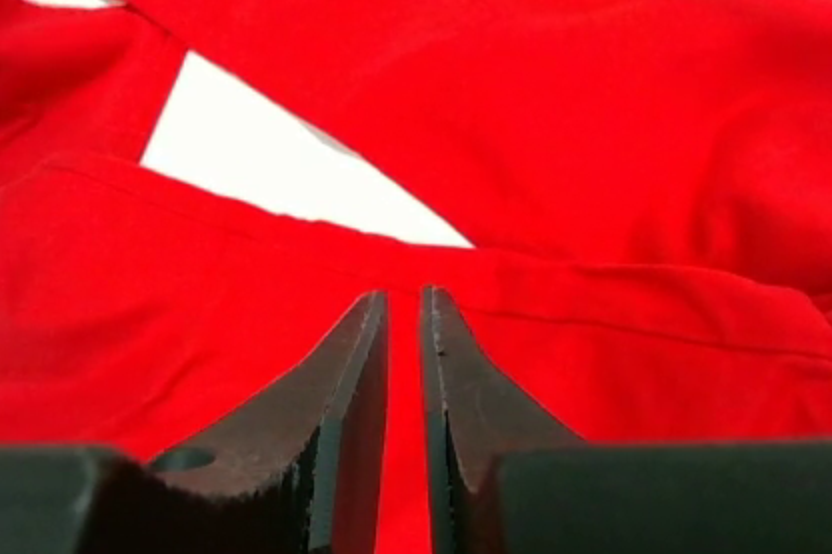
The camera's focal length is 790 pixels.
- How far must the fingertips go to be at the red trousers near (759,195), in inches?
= 10
